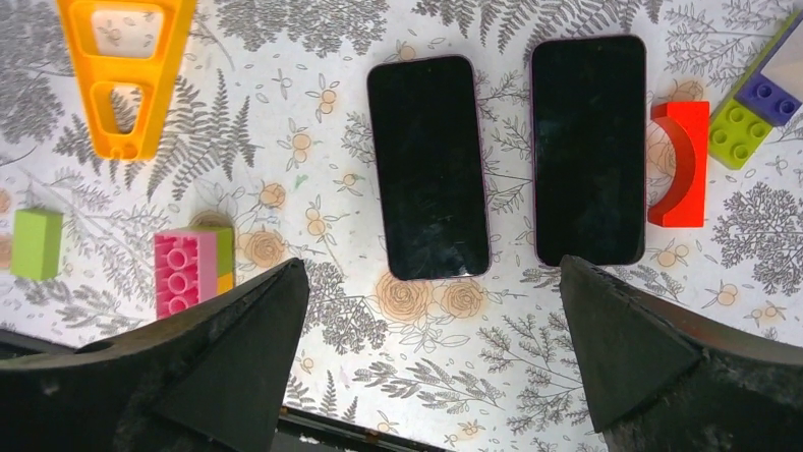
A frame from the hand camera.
When laying out callouts, which side of the orange arch block at x=681, y=118, right or left, is farther from the gripper? -> right
If a laser pointer held at the purple brick at x=765, y=100 put its dot on the phone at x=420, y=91, in which direction across the image was it shining, left or right? -> left
If the phone were stacked directly on top of the purple brick at x=765, y=100, which way would the phone have to shift sideways in the image: right or left? -> right
